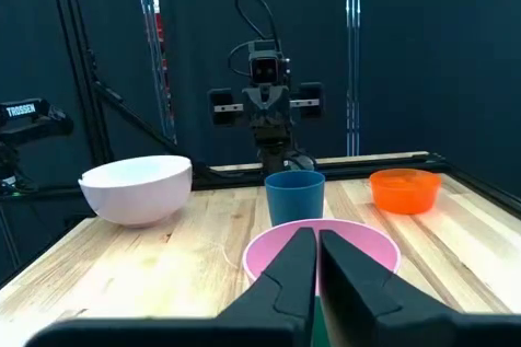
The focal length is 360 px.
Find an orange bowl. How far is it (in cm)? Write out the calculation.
Pixel: (404, 187)
Opposite edges: (372, 191), (437, 191)
Apparent span = 437 - 372 = 65 px
Physical span ≈ 10.2 cm
Distance from the camera = focal length · physical span / apparent span = 360 · 10.2 / 65 = 56.5 cm
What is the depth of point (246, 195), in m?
0.723
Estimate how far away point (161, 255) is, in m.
0.507
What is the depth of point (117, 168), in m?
0.649
